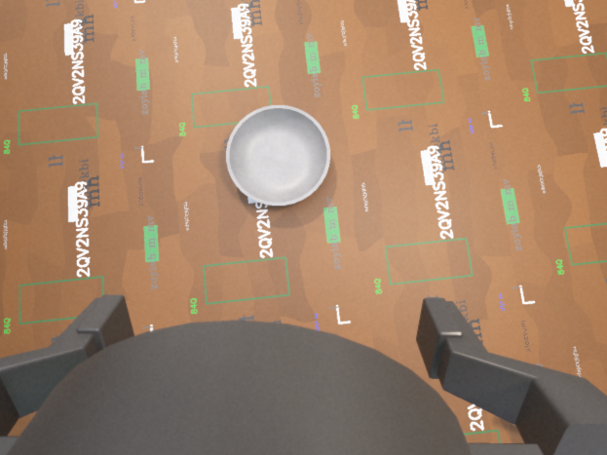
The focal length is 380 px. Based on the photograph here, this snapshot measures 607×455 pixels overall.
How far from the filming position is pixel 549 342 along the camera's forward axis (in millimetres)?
338

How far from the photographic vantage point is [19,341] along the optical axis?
336mm

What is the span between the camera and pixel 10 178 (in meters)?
0.356

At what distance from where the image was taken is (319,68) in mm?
372

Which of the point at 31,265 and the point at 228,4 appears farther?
the point at 228,4

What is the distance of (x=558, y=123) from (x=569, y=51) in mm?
77

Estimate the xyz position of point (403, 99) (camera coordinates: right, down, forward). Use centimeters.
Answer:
(9.8, -12.4, 36.8)

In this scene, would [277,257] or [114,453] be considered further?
[277,257]

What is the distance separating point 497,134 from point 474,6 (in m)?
0.136

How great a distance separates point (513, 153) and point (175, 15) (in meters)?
0.360

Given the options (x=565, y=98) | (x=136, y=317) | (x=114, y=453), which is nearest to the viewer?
(x=114, y=453)

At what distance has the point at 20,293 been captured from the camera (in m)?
0.342

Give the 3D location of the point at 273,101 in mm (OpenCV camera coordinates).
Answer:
(-29, -122, 367)

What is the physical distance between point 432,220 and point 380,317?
0.333ft

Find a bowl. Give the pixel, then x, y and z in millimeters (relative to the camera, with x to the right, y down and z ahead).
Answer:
[278,155], at (-24, -68, 356)

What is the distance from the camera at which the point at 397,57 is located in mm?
374

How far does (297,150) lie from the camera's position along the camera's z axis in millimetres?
357

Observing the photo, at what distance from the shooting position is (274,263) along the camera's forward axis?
346 mm
